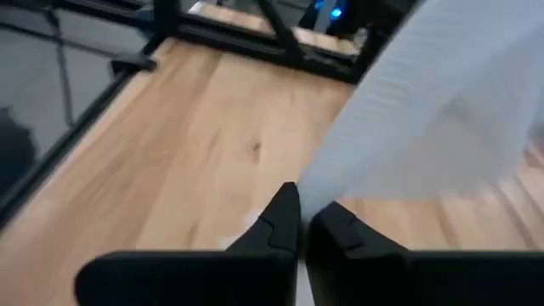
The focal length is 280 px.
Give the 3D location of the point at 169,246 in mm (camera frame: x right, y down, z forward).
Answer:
(-84, 80, 228)

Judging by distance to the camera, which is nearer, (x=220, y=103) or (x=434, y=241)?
(x=434, y=241)

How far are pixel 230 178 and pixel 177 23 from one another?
312 millimetres

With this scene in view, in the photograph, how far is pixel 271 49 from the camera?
1.557 feet

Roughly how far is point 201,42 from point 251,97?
15.1cm

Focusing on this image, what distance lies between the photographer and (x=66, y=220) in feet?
0.73

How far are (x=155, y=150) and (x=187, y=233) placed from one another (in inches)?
4.08

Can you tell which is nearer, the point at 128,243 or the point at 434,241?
the point at 128,243

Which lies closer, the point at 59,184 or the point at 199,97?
the point at 59,184

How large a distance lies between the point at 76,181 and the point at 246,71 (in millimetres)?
282

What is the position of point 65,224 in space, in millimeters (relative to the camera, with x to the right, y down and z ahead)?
(-167, 60, 221)

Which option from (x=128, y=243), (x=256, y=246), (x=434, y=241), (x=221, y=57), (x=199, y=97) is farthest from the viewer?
(x=221, y=57)

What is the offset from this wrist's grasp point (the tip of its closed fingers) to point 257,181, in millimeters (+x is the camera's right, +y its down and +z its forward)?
(-24, 14, 188)

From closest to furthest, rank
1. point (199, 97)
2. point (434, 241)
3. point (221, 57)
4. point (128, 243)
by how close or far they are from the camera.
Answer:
point (128, 243) → point (434, 241) → point (199, 97) → point (221, 57)

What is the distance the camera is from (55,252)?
0.678 ft

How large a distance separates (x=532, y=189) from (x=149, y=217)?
20.17 inches

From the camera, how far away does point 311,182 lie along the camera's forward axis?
0.314 ft

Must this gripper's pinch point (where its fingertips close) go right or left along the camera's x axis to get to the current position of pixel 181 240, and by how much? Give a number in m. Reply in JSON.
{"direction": "left", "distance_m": 0.087}

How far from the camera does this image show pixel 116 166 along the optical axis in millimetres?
269

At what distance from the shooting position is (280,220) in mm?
72

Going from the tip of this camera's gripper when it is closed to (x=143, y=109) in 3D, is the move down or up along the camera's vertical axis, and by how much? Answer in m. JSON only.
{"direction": "up", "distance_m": 0.069}

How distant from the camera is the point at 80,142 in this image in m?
0.28

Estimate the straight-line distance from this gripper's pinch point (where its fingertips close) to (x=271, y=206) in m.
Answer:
0.03

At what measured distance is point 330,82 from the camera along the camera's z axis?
478 millimetres

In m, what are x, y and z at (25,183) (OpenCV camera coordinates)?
(-0.214, 0.028, 0.238)

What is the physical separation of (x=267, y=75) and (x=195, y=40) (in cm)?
13.6

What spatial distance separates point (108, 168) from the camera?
26.5cm
